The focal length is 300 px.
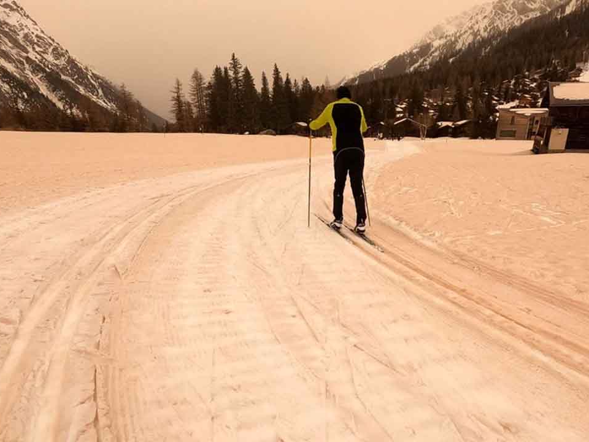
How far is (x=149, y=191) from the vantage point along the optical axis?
7.71 m

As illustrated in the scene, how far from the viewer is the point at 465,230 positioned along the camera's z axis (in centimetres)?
484

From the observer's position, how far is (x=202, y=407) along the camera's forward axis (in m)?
1.84

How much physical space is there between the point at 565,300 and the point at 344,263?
227cm

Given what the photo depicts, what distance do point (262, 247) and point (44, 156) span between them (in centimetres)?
1418

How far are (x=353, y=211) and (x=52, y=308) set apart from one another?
4.82m

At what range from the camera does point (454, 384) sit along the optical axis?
1.99 metres

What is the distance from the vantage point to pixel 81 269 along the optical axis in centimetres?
355

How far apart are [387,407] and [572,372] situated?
142 cm

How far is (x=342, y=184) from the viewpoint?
505 centimetres

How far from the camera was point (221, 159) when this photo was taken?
49.5ft

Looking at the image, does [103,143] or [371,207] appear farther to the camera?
[103,143]

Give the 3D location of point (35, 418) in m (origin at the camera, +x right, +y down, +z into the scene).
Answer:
(-1.47, 1.12, 1.78)

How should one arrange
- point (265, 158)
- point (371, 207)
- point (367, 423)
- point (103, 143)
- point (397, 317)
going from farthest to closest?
point (103, 143) → point (265, 158) → point (371, 207) → point (397, 317) → point (367, 423)

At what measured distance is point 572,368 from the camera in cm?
210

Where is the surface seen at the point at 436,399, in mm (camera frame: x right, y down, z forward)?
(903, 1126, 1878)

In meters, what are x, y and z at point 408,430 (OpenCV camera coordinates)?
(0.65, 1.18, 1.69)

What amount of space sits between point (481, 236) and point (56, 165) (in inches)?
539

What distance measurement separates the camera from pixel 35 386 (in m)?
1.98

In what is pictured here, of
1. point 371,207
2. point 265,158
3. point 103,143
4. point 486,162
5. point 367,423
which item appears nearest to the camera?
point 367,423

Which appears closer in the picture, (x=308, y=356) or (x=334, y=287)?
(x=308, y=356)

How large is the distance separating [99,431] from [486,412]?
7.38 ft
